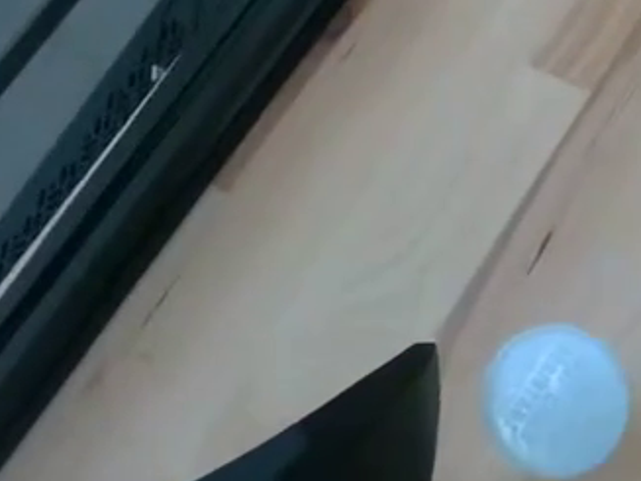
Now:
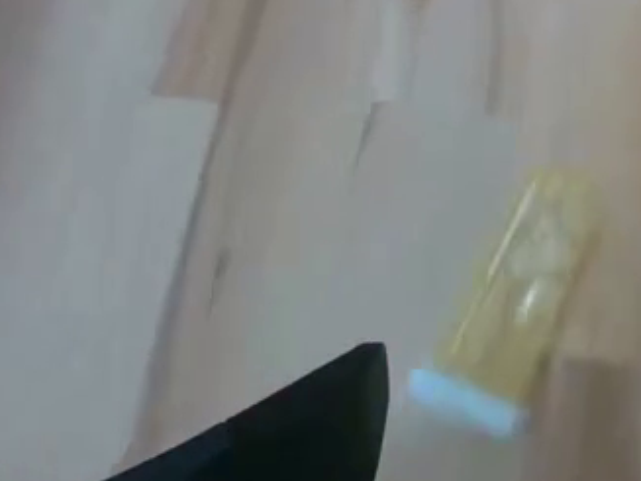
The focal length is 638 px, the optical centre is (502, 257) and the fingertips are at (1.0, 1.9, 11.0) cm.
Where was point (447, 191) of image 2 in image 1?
out of view
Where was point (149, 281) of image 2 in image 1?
[477, 231]
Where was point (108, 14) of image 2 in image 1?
out of view
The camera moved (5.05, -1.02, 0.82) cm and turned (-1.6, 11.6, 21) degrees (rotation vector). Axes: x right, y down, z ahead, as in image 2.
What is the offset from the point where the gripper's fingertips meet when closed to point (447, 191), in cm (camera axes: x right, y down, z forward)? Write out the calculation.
Same point in image 1: out of view, so can't triangulate
Estimated depth: about 17.4 cm
Right of the camera = (x - centre x) * depth / focal length = (447 - 502) * 17.4 / 638 = -1.5 cm
Down from the camera = (y - centre y) * depth / focal length = (191 - 257) * 17.4 / 638 = -1.8 cm
From the fingertips = (right, down, depth) - fingertips = (-1.5, -1.8, 17.4) - (1.0, 1.9, 11.0) = (-2.5, -3.7, 6.4) cm
Between the fingers? no
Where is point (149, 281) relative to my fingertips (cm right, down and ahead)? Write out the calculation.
Same point in image 1: (477, 231)
Lens distortion: small
Without the rotation = (477, 231) rotated by (1.6, -11.6, -21) degrees = (336, 247)
Parallax in x = 336 - 149 = 187 px
Pixels from centre = 336 - 502 = -166 px
Depth = (focal length * move right - pixels from centre * move ahead) / parallax = (638 * 5.05 - (-166) * 0.82) / 187 = (3221.9 - (-136.12)) / 187 = 3358.02 / 187 = 18.0 cm
Right of the camera = (x - centre x) * depth / focal length = (149 - 502) * 18.0 / 638 = -10.0 cm
Down from the camera = (y - centre y) * depth / focal length = (281 - 257) * 18.0 / 638 = 0.7 cm
From the fingertips = (right, down, depth) - fingertips = (-10.0, 0.7, 18.0) - (1.0, 1.9, 11.0) = (-11.0, -1.2, 7.0) cm
Between the fingers? no
